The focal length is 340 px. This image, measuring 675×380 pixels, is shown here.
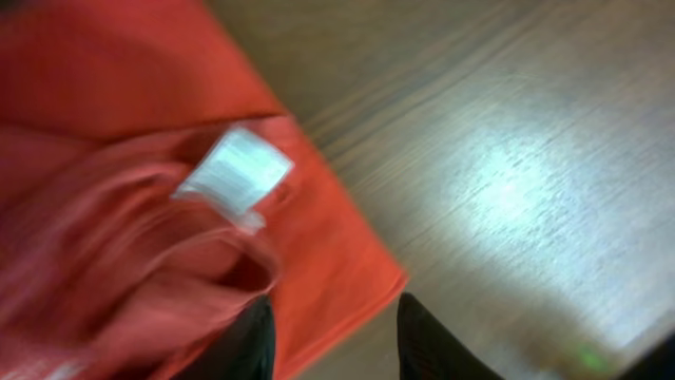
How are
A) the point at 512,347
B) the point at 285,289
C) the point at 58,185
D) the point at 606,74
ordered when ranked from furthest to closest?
the point at 512,347
the point at 606,74
the point at 285,289
the point at 58,185

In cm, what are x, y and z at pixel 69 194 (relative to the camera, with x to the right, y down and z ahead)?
(-12.3, 0.2, 15.5)

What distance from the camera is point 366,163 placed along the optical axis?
210 mm

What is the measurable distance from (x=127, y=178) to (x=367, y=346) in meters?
0.183

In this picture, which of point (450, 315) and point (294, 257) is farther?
point (450, 315)

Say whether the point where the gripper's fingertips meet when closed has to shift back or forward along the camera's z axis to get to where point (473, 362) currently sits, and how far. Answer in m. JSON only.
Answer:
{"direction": "back", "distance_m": 0.036}

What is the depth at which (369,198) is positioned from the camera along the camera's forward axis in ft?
0.707

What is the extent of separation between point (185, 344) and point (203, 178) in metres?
0.087

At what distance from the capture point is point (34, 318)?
16.0 centimetres

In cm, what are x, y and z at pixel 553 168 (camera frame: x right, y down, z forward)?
(15.0, -1.5, 23.7)

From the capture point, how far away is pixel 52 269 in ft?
0.517

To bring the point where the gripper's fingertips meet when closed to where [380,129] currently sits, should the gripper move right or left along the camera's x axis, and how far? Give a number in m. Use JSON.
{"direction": "right", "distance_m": 0.027}

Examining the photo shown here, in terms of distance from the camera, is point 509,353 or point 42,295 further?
point 509,353

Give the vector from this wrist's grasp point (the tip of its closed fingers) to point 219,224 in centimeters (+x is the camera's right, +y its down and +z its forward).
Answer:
(-5.6, -1.7, 6.9)

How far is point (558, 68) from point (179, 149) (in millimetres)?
237

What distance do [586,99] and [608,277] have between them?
0.143 metres

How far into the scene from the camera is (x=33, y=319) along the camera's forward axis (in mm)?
160

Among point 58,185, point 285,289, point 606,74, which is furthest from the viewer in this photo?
point 606,74

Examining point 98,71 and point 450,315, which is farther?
point 450,315

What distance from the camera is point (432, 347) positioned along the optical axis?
64 mm

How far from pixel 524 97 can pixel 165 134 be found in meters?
0.217

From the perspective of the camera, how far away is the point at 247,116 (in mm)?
177

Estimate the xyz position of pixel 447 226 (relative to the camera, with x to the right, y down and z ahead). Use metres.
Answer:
(0.074, 0.024, 0.230)

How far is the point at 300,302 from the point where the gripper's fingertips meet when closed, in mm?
112

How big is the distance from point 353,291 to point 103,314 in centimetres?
13.1

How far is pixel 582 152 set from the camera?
239mm

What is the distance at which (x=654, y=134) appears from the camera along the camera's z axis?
24.8 centimetres
